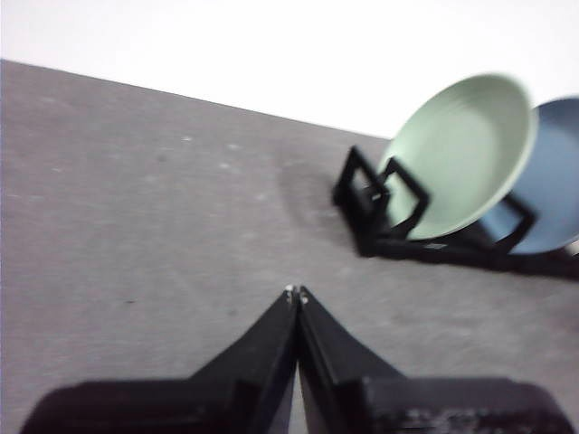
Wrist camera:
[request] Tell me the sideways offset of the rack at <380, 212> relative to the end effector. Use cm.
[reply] Right 8.4 cm
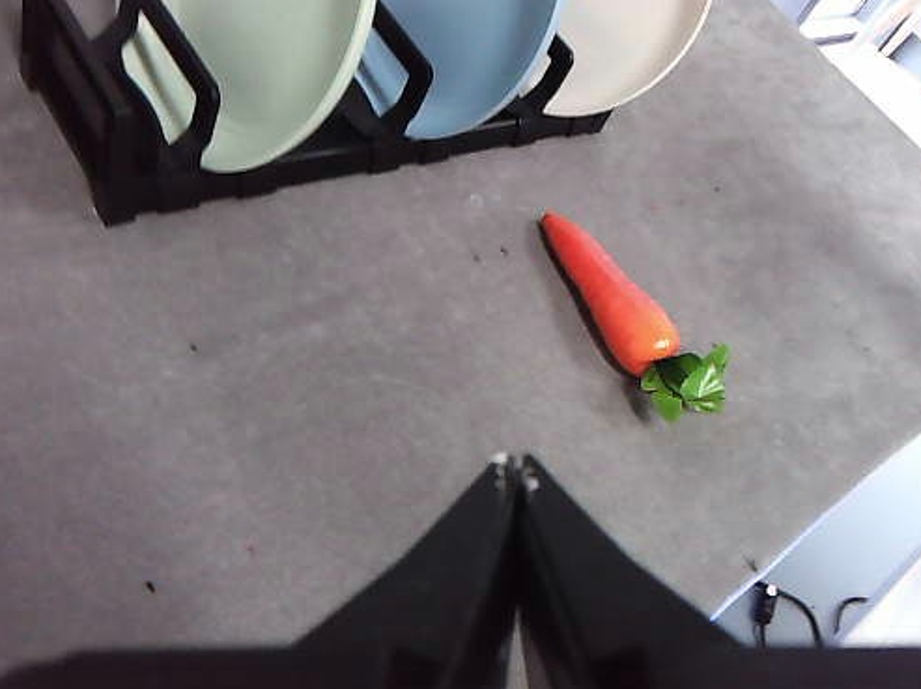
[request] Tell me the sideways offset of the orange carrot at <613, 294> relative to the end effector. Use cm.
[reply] Right 6.4 cm
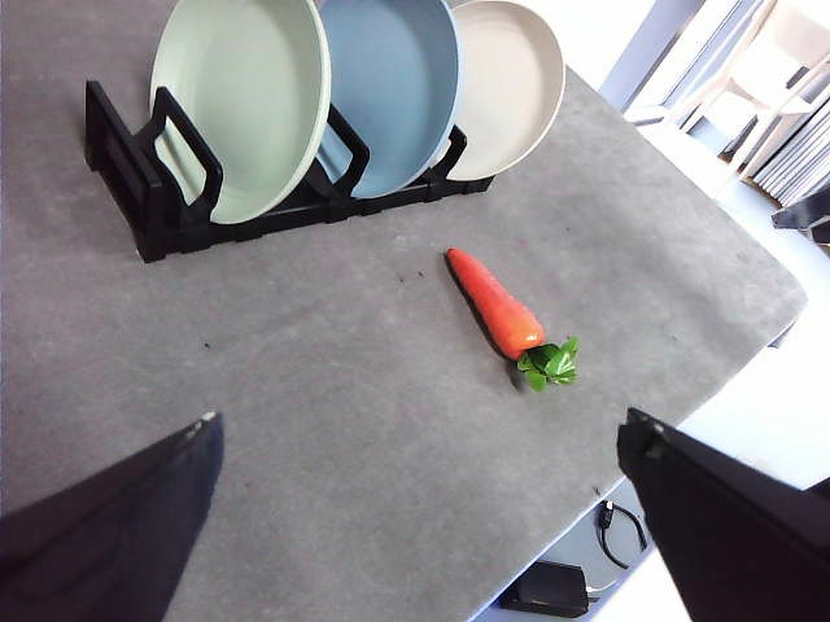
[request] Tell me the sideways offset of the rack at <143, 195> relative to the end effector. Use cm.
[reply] Left 20.0 cm
